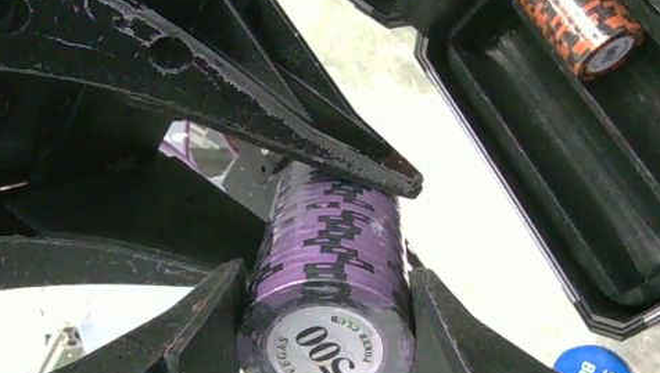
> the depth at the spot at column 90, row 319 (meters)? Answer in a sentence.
Along the camera's viewing axis, the spot at column 90, row 319 is 0.778 meters out.
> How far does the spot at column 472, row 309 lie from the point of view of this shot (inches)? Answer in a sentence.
The spot at column 472, row 309 has a depth from the camera of 15.8 inches.
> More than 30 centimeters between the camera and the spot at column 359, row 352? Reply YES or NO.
NO.
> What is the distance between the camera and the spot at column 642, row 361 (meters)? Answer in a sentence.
The z-distance from the camera to the spot at column 642, row 361 is 0.325 meters.
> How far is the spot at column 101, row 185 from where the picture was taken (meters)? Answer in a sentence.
From where the picture was taken, the spot at column 101, row 185 is about 0.176 meters away.
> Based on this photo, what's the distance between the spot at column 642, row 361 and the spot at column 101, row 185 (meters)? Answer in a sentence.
Between the spot at column 642, row 361 and the spot at column 101, row 185, the distance is 0.299 meters.
